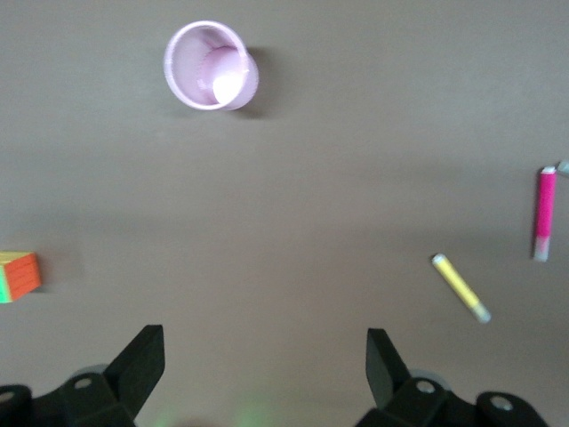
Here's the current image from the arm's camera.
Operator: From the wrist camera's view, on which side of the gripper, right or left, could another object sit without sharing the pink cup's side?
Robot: Right.
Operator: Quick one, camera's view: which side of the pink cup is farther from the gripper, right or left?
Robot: Left.
